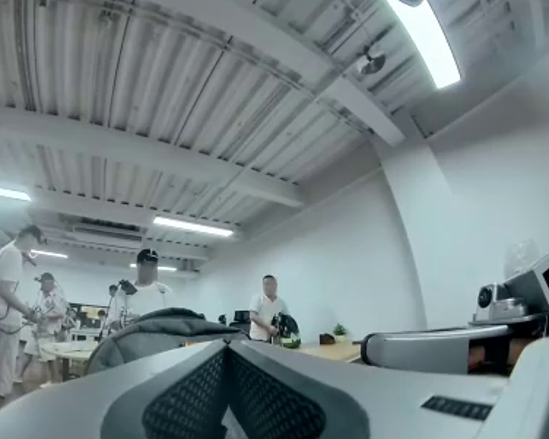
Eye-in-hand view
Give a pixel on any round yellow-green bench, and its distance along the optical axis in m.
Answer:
I can't find the round yellow-green bench in this picture.
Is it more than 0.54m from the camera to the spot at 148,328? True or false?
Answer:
False.
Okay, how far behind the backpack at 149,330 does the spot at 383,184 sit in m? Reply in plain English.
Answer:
The spot at 383,184 is more remote from the camera than the backpack at 149,330 by 2.38m.
